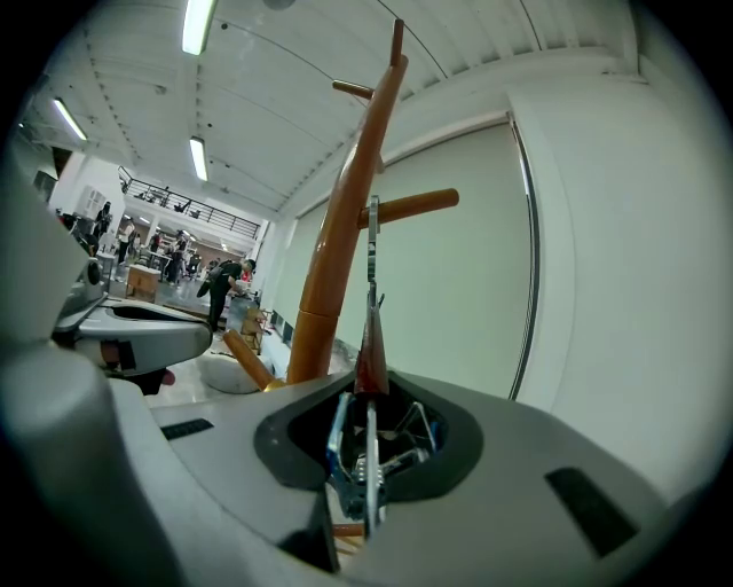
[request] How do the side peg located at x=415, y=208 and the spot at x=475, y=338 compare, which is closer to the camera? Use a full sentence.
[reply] Looking at the side peg located at x=415, y=208 and the spot at x=475, y=338, the camera sits closer to the side peg located at x=415, y=208.
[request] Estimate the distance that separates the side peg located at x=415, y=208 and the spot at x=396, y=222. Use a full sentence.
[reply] The Euclidean distance from the side peg located at x=415, y=208 to the spot at x=396, y=222 measures 1.170 meters.
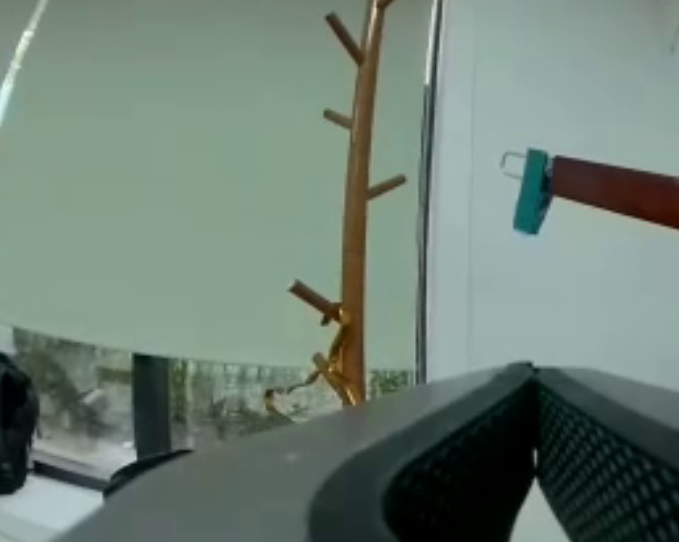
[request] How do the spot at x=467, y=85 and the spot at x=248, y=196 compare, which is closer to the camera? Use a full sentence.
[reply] Looking at the spot at x=467, y=85 and the spot at x=248, y=196, the camera sits closer to the spot at x=467, y=85.
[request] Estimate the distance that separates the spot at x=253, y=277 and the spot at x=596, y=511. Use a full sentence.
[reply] The Euclidean distance from the spot at x=253, y=277 to the spot at x=596, y=511 measures 1.359 meters.
